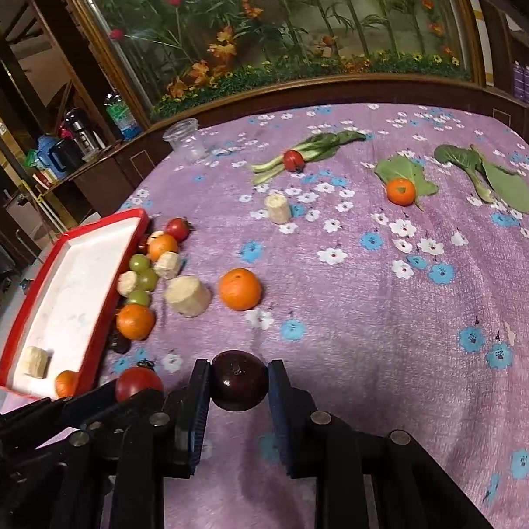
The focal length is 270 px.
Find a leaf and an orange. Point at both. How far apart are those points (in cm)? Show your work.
Leaf: pixel (394, 168), depth ~ 27.4 cm
Orange: pixel (238, 287), depth ~ 22.0 cm
Offset across the image ~ 25.5 cm
Depth offset = 27.4 - 22.0 = 5.4 cm
Total distance = sqrt(offset across the image**2 + depth offset**2) = sqrt(25.5**2 + 5.4**2) = 26.1 cm
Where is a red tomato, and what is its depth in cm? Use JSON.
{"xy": [133, 379], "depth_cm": 14.9}
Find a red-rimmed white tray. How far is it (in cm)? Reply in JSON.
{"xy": [66, 314], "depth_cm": 32.2}
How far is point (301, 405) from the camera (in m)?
0.087
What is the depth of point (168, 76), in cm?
102.1
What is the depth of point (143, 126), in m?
1.210
